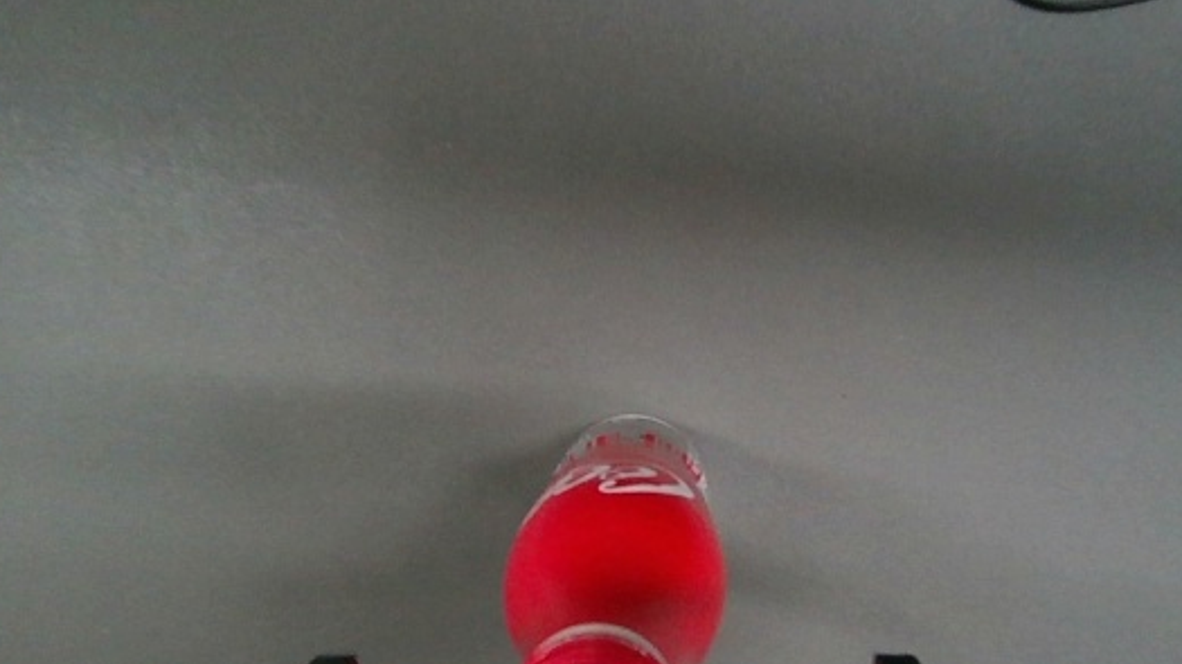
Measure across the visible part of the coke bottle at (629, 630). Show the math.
Real span ≈ 4.1 cm
Opposite edges: (510, 627), (715, 633)
Span in pixels = √((715 - 510)² + (633 - 627)²) = 205 px
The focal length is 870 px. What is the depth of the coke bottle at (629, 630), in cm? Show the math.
Depth = focal length · real span / span in pixels = 870 · 4.1 / 205 = 17.4 cm
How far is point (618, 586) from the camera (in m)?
0.161
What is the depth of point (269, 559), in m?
0.301
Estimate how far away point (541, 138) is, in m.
0.292
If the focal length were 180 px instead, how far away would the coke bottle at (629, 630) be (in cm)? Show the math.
Depth = focal length · real span / span in pixels = 180 · 4.1 / 205 = 3.6 cm
